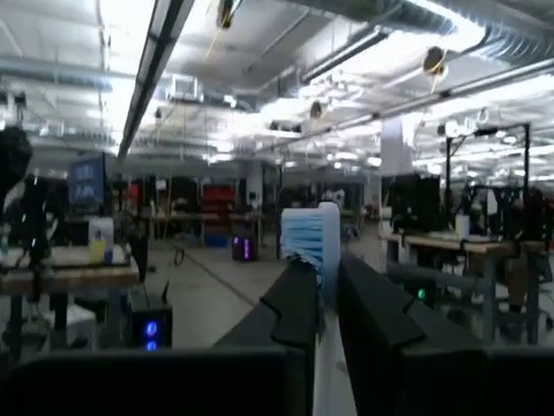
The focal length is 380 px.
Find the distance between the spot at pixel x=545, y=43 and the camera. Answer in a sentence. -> The depth of the spot at pixel x=545, y=43 is 329.9cm.
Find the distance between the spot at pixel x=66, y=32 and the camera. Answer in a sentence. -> The depth of the spot at pixel x=66, y=32 is 406.4cm.
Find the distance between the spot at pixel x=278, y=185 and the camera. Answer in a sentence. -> The depth of the spot at pixel x=278, y=185 is 618.9cm.
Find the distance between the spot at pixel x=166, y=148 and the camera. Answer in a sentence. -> The depth of the spot at pixel x=166, y=148 is 603.4cm.
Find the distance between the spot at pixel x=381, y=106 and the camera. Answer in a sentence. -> The depth of the spot at pixel x=381, y=106 is 560.5cm.
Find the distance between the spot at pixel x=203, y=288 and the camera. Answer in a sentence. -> The depth of the spot at pixel x=203, y=288 is 463.7cm.
